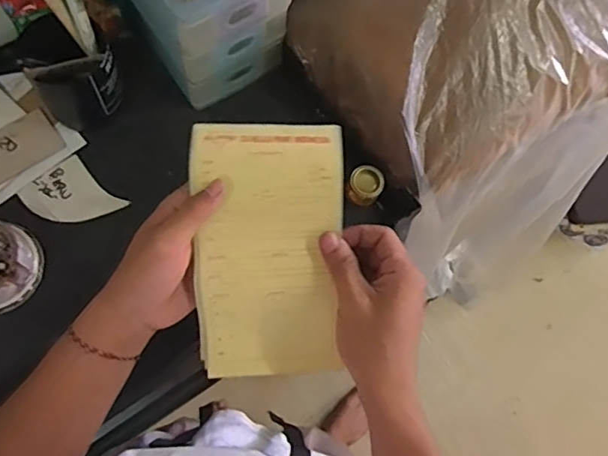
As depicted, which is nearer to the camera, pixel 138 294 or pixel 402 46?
pixel 138 294

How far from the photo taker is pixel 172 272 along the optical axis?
0.394 meters

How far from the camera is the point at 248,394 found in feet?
4.377

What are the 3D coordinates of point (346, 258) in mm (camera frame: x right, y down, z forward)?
(31, 22, 405)

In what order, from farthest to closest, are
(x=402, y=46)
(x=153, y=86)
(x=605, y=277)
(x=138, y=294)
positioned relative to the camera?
(x=605, y=277) → (x=153, y=86) → (x=402, y=46) → (x=138, y=294)

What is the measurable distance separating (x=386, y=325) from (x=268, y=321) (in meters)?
0.096

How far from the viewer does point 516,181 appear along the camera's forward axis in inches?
35.00

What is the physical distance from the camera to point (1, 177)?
0.645 m

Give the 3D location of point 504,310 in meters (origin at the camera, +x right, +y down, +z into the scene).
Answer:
(0.542, 0.224, 1.495)

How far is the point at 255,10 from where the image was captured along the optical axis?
580mm

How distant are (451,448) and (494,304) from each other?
39.2 centimetres

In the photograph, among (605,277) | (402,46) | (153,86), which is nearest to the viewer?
(402,46)

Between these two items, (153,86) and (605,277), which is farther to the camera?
(605,277)

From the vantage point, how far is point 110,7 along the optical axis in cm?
64.8

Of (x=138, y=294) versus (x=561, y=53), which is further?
(x=561, y=53)

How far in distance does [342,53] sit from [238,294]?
1.123 feet

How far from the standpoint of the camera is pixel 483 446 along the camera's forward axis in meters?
1.414

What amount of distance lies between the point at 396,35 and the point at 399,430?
424 millimetres

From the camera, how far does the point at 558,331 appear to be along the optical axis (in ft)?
4.948

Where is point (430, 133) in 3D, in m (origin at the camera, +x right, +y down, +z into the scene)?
(0.143, -0.106, 0.622)

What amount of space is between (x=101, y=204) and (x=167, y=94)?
15.7 centimetres

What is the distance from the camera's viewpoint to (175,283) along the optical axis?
0.401 metres

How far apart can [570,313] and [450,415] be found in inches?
17.67
